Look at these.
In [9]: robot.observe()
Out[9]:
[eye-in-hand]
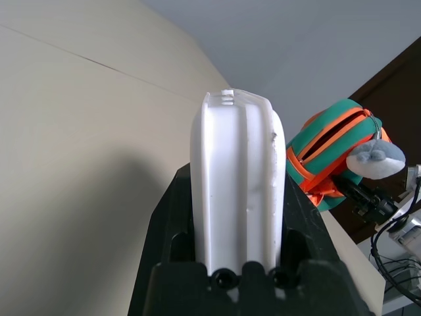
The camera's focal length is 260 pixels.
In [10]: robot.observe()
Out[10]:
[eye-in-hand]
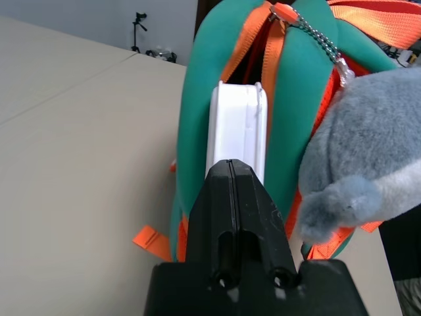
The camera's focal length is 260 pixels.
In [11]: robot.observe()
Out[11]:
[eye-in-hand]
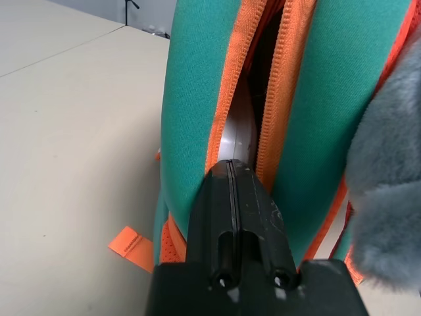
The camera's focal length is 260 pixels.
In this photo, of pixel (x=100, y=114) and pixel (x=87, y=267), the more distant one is pixel (x=100, y=114).
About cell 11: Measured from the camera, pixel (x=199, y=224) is 0.081 m away.
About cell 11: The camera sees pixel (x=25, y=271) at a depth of 0.197 m.
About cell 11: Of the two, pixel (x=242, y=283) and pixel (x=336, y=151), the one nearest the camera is pixel (x=242, y=283).
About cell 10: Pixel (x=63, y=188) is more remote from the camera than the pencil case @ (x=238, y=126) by 0.197 m.
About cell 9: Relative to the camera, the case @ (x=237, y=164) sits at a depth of 0.078 m.
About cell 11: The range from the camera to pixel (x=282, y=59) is 0.092 m.
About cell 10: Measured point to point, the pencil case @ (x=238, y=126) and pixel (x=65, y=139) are 0.362 m apart.
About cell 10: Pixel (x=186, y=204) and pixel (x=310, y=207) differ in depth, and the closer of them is pixel (x=310, y=207).
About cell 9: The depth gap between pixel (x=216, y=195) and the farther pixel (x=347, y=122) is 0.376 m.
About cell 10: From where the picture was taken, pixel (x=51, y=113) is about 0.442 m away.
